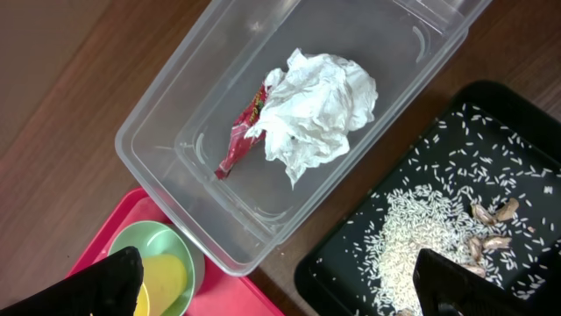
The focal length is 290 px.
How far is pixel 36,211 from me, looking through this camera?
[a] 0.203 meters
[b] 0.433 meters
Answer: b
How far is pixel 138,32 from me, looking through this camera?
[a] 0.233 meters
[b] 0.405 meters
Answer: b
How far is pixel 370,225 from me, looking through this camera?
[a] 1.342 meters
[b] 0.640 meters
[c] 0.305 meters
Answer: c
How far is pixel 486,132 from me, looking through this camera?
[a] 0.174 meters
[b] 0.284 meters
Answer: b
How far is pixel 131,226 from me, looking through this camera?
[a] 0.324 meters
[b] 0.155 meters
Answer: a
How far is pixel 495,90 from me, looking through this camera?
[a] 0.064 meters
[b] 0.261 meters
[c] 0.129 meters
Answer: b
